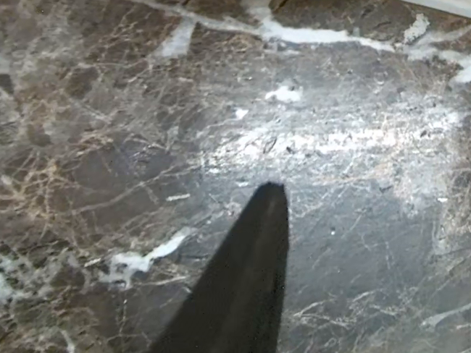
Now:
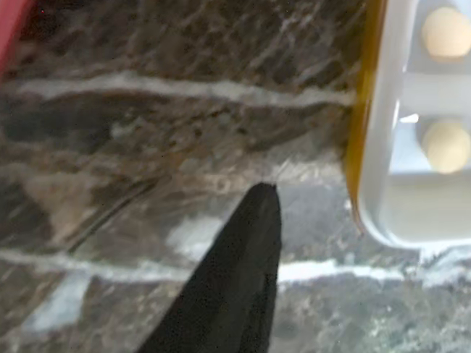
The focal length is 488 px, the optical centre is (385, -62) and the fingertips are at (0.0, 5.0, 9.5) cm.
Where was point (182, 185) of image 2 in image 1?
out of view
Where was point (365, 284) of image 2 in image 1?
[368, 52]
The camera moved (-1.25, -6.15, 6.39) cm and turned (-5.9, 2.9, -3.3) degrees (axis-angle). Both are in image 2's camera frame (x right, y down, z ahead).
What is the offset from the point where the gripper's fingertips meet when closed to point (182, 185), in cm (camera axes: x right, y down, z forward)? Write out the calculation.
In image 1: out of view, so can't triangulate
Depth by eye ≈ 10.6 cm
Right of the camera ≈ -4.4 cm
Down from the camera ≈ 5.0 cm
From the fingertips = (right, down, depth) - fingertips = (-4.4, 5.0, 10.6) - (0.0, 5.0, 9.5) = (-4.4, 0.0, 1.1) cm
Would closing now pinch that exact spot? maybe
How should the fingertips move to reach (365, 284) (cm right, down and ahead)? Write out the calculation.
In image 1: (368, 52)
Lens distortion: small
Corrected for the turn = (368, 52) rotated by (5.9, -2.9, 3.3) degrees = (339, -1)
Parallax in y = -1 - 284 = -285 px
Pixels from centre = -1 - (-62) = 61 px
Depth = (focal length × move down - pixels from centre × move ahead) / parallax = (488 × (-6.15) - 61 × 6.39) / (-285) = (-3001.2 - 389.79) / (-285) = -3390.99 / (-285) = 11.9 cm
Right of the camera ≈ -0.5 cm
Down from the camera ≈ 7.9 cm
From the fingertips = (right, down, depth) - fingertips = (-0.5, 7.9, 11.9) - (0.0, 5.0, 9.5) = (-0.5, 2.9, 2.4) cm
Would closing now pinch that exact spot? no
